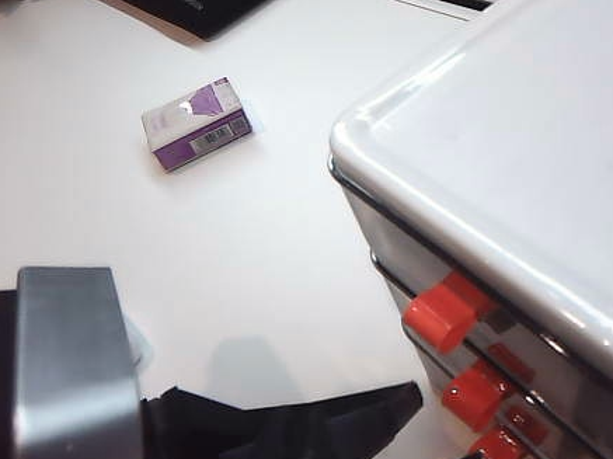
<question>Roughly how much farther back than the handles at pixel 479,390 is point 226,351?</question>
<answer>15.4 centimetres</answer>
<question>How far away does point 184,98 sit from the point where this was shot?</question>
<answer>51.4 centimetres</answer>
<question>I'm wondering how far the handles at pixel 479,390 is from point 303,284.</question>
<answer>17.9 centimetres</answer>
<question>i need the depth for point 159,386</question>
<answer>37.0 centimetres</answer>
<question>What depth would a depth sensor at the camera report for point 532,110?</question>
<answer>18.2 centimetres</answer>
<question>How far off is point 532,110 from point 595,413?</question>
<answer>8.5 centimetres</answer>
